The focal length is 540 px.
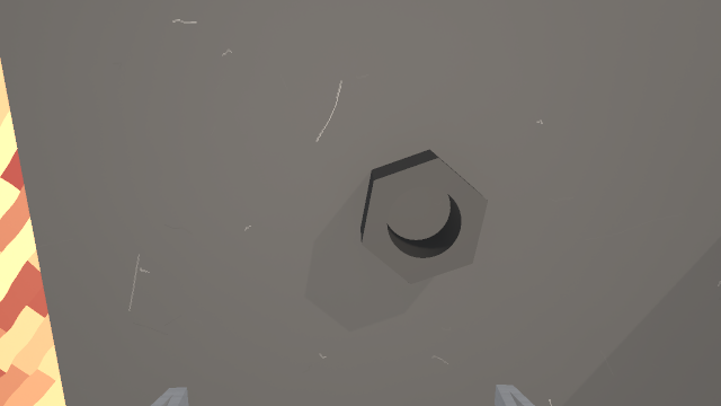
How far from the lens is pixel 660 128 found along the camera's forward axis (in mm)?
193

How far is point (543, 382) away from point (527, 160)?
91 mm

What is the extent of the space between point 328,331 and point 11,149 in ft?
0.43

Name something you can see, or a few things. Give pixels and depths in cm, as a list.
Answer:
- nut (436, 247): 18.8 cm

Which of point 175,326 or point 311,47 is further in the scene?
point 175,326

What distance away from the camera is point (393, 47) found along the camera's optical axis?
185mm

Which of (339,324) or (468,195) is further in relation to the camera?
(339,324)

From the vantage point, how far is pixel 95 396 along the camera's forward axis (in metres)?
0.21

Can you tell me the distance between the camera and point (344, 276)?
204 mm

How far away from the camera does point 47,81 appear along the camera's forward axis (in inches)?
7.31

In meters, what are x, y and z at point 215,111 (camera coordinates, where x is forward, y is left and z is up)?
(0.189, 0.051, 0.032)

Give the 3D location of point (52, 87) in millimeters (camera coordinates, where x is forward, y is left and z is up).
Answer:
(186, 107, 40)

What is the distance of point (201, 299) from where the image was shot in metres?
0.21

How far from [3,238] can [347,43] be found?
0.15 metres

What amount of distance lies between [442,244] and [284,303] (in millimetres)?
66

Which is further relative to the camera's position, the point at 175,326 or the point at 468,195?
the point at 175,326

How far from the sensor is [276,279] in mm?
204

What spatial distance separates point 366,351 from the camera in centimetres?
21.2
